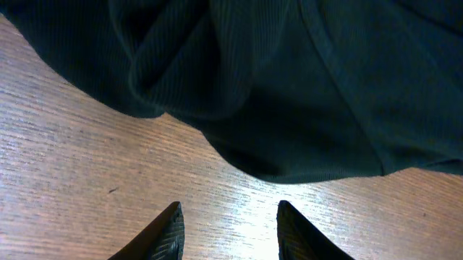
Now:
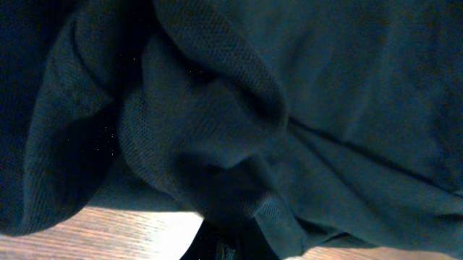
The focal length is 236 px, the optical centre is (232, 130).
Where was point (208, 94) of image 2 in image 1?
out of view
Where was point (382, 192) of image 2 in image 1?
out of view
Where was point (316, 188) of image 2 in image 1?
[424, 100]
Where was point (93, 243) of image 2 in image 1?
[186, 140]
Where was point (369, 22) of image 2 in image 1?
out of view
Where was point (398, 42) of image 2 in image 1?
out of view
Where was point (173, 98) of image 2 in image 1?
out of view
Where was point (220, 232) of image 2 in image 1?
on the gripper
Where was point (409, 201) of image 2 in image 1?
out of view
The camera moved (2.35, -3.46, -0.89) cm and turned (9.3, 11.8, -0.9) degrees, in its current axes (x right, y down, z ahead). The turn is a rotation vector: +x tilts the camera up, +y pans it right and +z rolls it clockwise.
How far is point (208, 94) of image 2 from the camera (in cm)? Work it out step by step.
Same point in image 1: out of view, so can't triangulate
Estimated depth ≈ 10.0 cm
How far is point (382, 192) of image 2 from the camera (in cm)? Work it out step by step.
Same point in image 1: out of view, so can't triangulate
Estimated depth ≈ 20.8 cm
